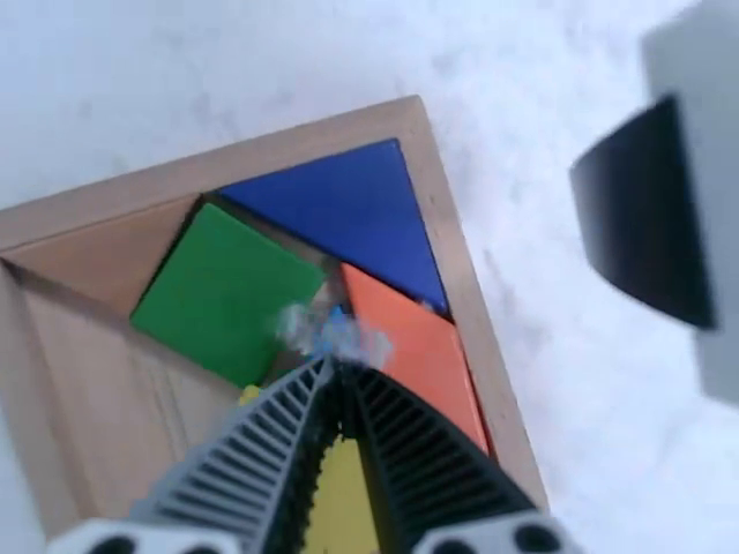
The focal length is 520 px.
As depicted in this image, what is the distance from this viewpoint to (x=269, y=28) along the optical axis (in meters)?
0.128

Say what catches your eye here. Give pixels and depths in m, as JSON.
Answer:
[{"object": "square wooden tray", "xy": [289, 147], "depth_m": 0.123}]

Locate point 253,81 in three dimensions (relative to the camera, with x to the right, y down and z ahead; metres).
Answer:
(-0.025, -0.046, 0.128)

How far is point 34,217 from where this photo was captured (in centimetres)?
11.9

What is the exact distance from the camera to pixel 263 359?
0.122 m

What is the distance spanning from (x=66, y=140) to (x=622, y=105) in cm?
13.6

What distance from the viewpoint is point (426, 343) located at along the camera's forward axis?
0.414 ft

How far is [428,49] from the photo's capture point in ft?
0.428

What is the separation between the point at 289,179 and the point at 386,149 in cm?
2.4

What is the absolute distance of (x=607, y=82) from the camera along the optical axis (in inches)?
5.20

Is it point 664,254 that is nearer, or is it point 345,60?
point 664,254

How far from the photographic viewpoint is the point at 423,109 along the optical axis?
12.7 centimetres

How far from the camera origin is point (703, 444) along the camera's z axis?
0.142 m

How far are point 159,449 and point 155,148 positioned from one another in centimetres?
7.1

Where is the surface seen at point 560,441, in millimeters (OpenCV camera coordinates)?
(53, 44, 137)

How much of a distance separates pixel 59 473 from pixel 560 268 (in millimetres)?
131

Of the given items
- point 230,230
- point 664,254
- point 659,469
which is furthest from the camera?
point 659,469

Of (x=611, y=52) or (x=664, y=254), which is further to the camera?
(x=611, y=52)
